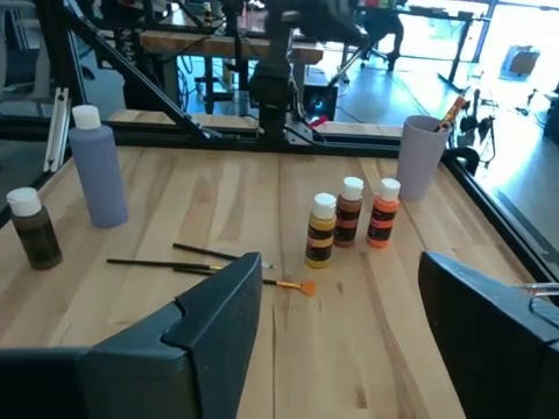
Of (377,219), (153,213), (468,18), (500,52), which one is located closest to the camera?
(377,219)

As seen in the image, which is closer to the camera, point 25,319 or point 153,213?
point 25,319

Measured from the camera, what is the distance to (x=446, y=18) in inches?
142.86

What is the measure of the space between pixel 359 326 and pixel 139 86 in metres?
0.558

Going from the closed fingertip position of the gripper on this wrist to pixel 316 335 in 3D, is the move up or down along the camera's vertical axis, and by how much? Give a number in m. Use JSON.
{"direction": "down", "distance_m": 0.119}

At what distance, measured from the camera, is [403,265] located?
1.657 feet

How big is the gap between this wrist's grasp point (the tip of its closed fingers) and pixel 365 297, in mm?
368

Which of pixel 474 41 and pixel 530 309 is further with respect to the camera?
pixel 474 41

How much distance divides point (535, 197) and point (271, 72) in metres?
2.353

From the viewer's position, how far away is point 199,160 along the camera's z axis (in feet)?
2.385

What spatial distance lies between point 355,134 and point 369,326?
1.669 feet

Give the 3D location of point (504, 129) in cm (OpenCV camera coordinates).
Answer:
(206.7, -73.2, 326.5)

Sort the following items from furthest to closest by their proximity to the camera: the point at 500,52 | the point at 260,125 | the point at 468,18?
the point at 500,52 > the point at 468,18 > the point at 260,125

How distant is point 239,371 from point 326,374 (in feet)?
1.048

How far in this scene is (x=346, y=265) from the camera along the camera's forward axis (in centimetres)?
50.1

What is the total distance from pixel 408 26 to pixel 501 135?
177.8cm

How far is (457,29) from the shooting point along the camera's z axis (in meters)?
4.035

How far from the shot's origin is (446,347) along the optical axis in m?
0.090

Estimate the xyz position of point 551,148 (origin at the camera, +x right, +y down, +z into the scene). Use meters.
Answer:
(2.309, -0.520, 2.981)

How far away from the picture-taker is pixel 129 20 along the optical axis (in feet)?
5.663

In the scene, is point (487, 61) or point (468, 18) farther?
point (487, 61)

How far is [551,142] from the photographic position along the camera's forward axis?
3.106 metres

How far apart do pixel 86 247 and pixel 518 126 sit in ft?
12.827

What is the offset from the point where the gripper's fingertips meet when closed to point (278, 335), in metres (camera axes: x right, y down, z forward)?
(-0.020, 0.118, 0.299)

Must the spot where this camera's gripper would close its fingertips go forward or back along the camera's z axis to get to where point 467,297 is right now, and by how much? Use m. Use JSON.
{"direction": "back", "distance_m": 0.029}

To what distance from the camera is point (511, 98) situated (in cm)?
359.1

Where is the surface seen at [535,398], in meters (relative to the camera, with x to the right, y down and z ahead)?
(0.043, 0.032, 0.059)
